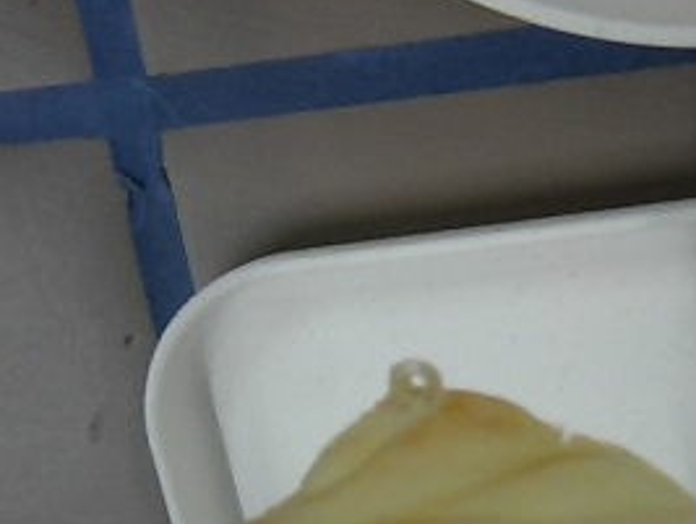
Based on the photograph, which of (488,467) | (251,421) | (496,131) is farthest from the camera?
(251,421)

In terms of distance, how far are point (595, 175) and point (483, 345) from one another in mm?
39

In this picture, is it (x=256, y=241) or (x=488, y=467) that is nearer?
(x=488, y=467)

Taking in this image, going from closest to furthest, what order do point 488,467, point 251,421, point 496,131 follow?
point 488,467 → point 496,131 → point 251,421

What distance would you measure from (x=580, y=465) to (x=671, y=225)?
110 millimetres

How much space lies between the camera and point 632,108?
0.717ft

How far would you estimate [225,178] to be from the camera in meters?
0.23

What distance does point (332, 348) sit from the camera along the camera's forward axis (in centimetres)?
23.8

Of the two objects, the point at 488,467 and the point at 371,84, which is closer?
the point at 488,467

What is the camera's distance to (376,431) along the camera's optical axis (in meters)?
0.13

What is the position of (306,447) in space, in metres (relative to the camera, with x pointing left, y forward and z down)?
(0.009, 0.245, 0.038)

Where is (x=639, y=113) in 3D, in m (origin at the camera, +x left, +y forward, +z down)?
(-0.053, 0.219, -0.027)

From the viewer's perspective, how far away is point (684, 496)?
120 mm

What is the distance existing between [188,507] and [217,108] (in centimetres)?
8.0

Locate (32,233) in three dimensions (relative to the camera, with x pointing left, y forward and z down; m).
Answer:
(0.061, 0.242, -0.005)

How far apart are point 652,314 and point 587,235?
2.0 cm

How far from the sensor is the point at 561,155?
0.22 metres

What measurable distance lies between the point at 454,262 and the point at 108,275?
6.9cm

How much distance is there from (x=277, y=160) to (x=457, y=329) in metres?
0.05

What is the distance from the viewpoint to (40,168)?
238 millimetres

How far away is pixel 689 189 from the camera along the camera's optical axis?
0.22 metres

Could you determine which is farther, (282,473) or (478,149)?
(282,473)

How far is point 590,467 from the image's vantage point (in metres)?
0.12
